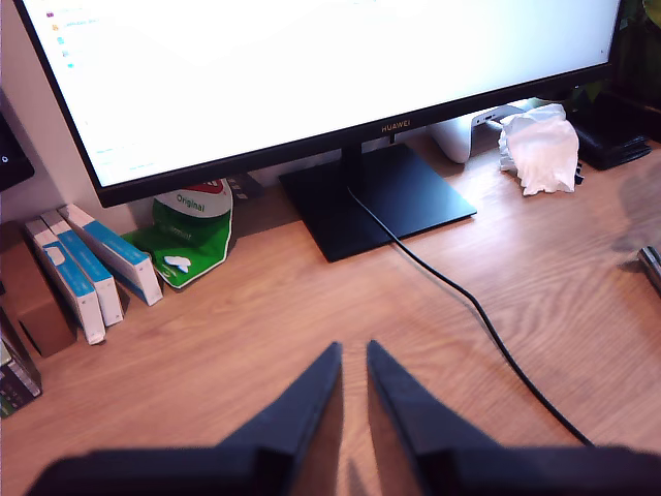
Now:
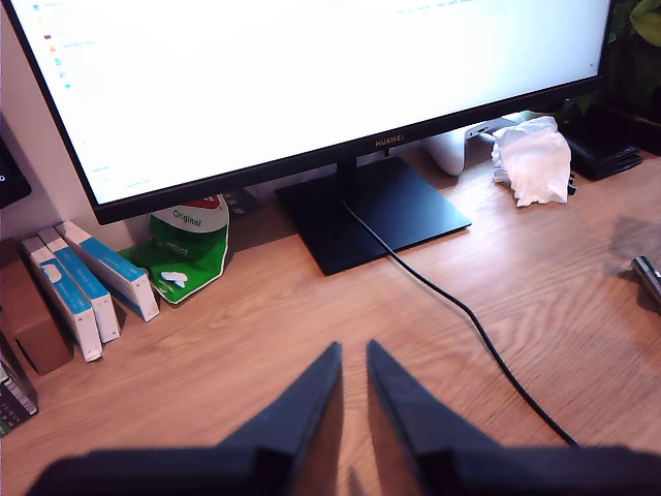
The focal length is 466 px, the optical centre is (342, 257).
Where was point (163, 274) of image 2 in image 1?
[166, 258]
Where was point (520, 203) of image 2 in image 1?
[526, 191]
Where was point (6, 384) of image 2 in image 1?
[10, 366]
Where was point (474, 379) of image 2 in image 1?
[477, 367]
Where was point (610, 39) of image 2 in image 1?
[622, 26]
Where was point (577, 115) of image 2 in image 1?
[586, 103]
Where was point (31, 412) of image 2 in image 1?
[34, 394]
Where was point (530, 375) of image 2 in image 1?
[533, 364]
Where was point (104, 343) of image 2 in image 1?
[108, 326]
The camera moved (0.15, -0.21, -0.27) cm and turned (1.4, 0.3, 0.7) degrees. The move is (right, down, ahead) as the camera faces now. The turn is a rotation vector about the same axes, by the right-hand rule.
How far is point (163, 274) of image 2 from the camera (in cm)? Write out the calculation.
In image 1: (166, 258)
Lens distortion: small
Corrected for the turn = (166, 258) rotated by (-1.4, -0.3, -0.7) degrees = (163, 272)
Shift in y = 272 - 274 = -2 px, too small to triangulate
Estimated depth ≈ 48.4 cm
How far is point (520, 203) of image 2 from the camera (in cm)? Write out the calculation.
In image 1: (526, 191)
Lens distortion: small
Corrected for the turn = (526, 191) rotated by (-1.4, -0.3, -0.7) degrees = (522, 200)
Shift in y = 200 - 203 = -3 px, too small to triangulate
Estimated depth ≈ 56.4 cm
